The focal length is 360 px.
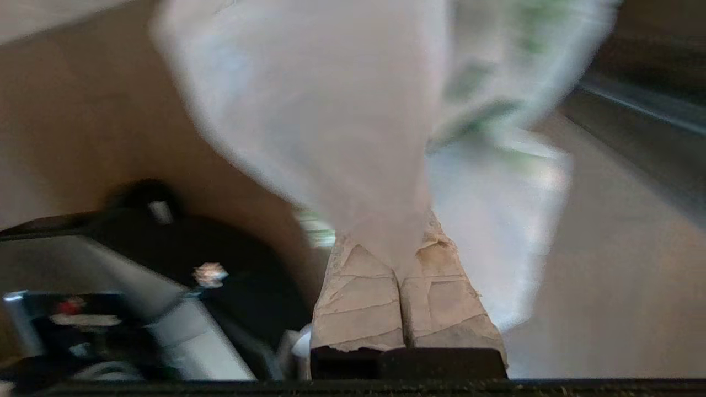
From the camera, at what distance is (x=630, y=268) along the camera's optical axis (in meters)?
0.599

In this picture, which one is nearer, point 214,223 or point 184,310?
point 184,310

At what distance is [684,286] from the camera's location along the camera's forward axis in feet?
1.901

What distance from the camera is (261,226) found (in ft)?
2.275

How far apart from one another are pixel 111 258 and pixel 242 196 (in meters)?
0.245

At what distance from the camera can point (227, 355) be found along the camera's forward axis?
514 millimetres

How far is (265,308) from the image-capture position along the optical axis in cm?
58.5

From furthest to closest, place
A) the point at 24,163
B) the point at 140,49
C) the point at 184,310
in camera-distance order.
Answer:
the point at 24,163 → the point at 140,49 → the point at 184,310

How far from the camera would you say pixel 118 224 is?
1.691 ft

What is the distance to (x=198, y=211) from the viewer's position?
2.356ft

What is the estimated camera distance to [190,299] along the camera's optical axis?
1.604ft

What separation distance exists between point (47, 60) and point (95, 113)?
0.120 metres

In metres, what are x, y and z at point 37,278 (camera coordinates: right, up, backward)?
(-0.474, -0.122, -0.531)

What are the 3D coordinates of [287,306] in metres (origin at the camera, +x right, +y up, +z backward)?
(-0.121, -0.197, -0.648)

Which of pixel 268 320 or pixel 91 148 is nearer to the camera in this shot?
pixel 268 320

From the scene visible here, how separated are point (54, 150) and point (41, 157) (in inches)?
1.97

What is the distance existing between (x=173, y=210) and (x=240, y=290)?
0.276 metres
